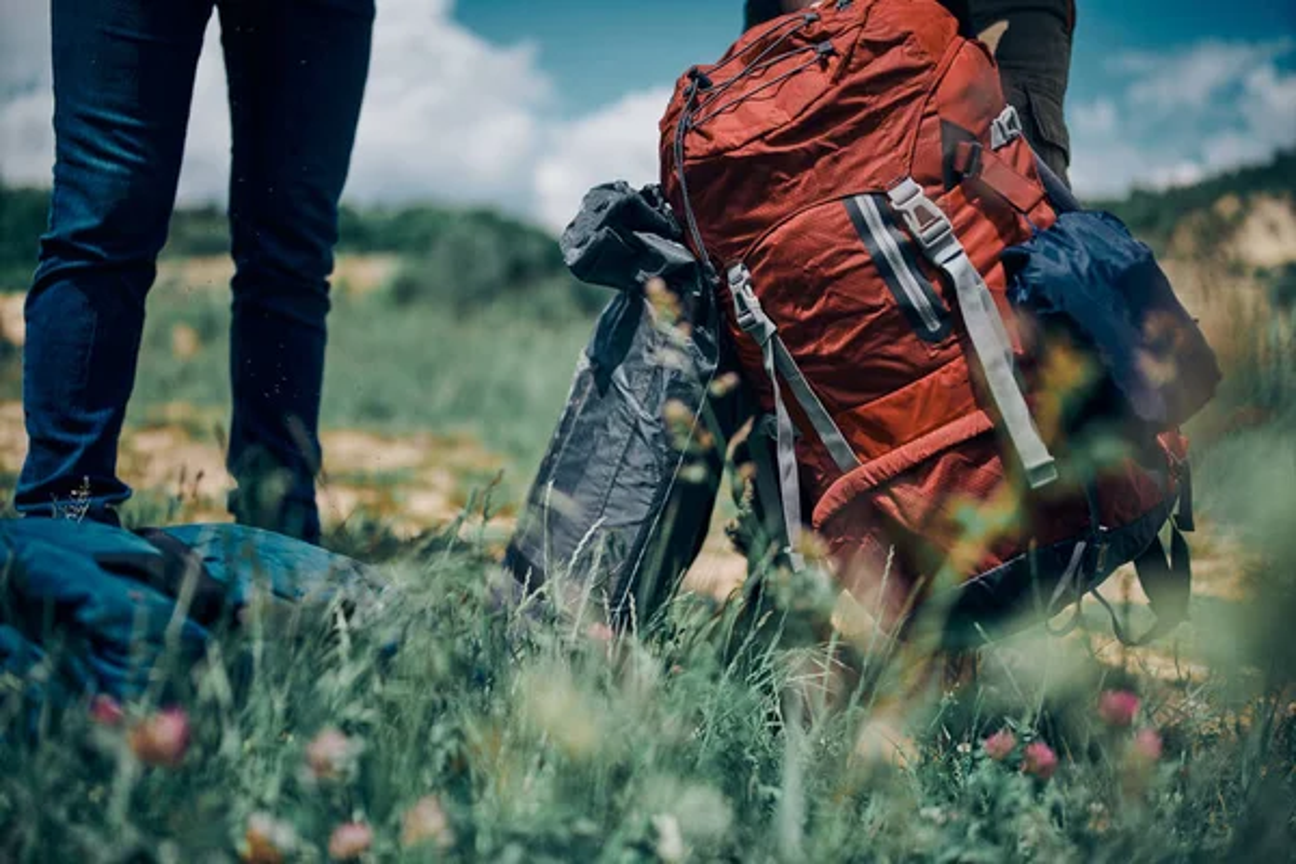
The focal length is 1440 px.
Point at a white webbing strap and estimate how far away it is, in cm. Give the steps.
Position in the image: (979, 327)
Edges: (910, 178), (1050, 482)
Apparent span = √((1050 - 910)² + (482 - 178)²) = 335 px
Real span ≈ 29.8 cm
Depth = focal length · real span / apparent span = 1440 · 29.8 / 335 = 128.1 cm
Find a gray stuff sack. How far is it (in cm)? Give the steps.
Position in the image: (618, 420)
Edges: (610, 618), (653, 186)
Apparent span = √((653 - 610)² + (618 - 186)²) = 434 px
Real span ≈ 41.4 cm
Depth = focal length · real span / apparent span = 1440 · 41.4 / 434 = 137.4 cm
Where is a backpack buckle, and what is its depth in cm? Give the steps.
Position in the image: (748, 305)
Edges: (733, 266), (763, 344)
Apparent span = √((763 - 733)² + (344 - 266)²) = 84 px
Real span ≈ 7.7 cm
Depth = focal length · real span / apparent span = 1440 · 7.7 / 84 = 132.0 cm
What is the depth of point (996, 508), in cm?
129.9
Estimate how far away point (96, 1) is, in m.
1.307
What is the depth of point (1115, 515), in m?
1.298
